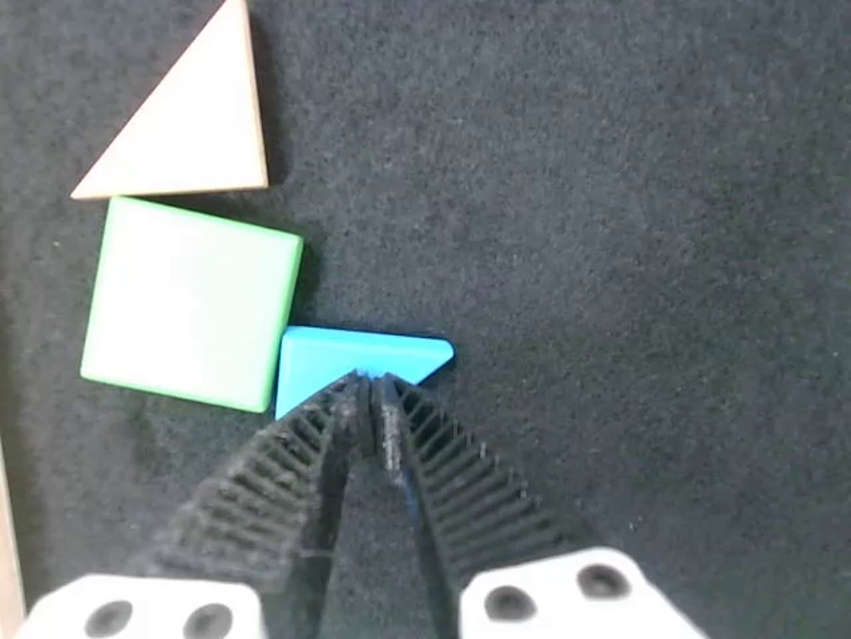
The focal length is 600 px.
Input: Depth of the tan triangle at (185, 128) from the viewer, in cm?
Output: 11.7 cm
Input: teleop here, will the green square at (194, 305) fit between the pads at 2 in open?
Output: yes
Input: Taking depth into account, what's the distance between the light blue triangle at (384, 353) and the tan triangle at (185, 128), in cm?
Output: 5.9 cm
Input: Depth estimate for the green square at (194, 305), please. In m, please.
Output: 0.118 m
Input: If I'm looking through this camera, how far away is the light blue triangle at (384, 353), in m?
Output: 0.125 m
